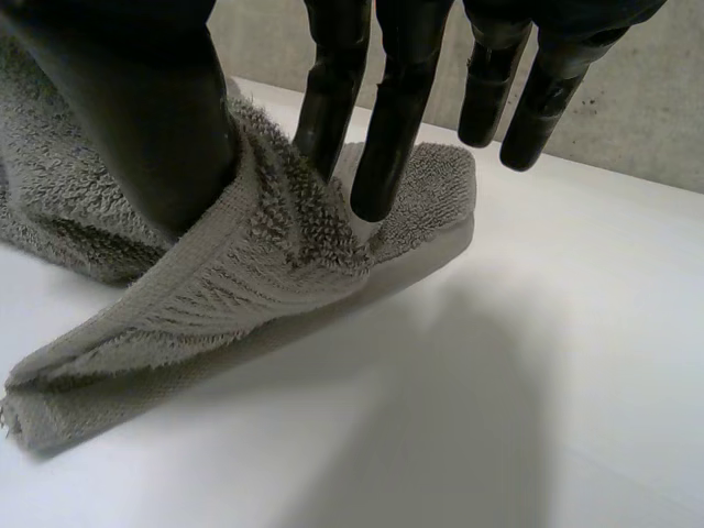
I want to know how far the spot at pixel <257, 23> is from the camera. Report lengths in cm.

~79 cm

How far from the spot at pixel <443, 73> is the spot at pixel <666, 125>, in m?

~0.30 m

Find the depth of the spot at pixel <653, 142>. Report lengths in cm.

~54 cm

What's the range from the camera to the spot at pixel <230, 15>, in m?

~0.82 m

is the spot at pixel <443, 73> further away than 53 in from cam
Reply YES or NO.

NO

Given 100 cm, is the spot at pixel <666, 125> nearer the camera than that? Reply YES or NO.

YES

